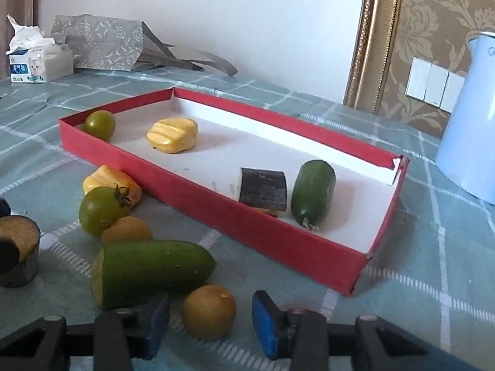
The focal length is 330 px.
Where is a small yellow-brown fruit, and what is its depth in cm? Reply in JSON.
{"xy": [208, 310], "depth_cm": 15.1}
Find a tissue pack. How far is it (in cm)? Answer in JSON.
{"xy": [38, 63], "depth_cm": 55.8}
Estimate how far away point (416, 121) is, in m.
0.598
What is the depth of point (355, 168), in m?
0.324
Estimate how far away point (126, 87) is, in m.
0.547
